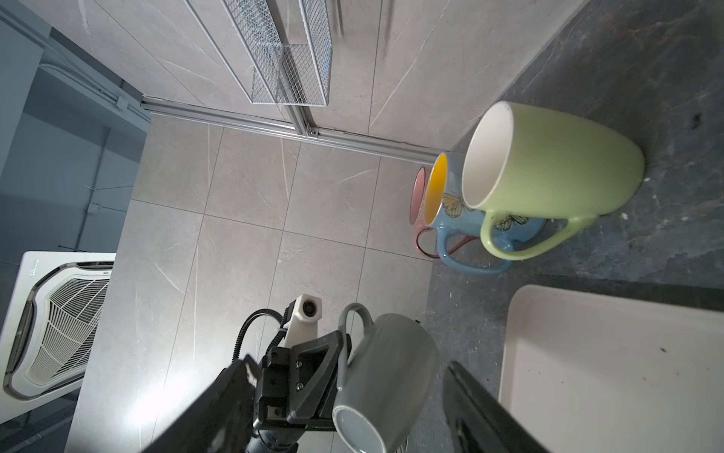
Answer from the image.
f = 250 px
| point (216, 283) observed depth (cm) | 75.3 |
| viewer distance to the grey mug at (387, 368) (cm) | 21.9 |
| depth at point (360, 100) (cm) | 58.9 |
| point (569, 401) camera range (cm) | 20.8 |
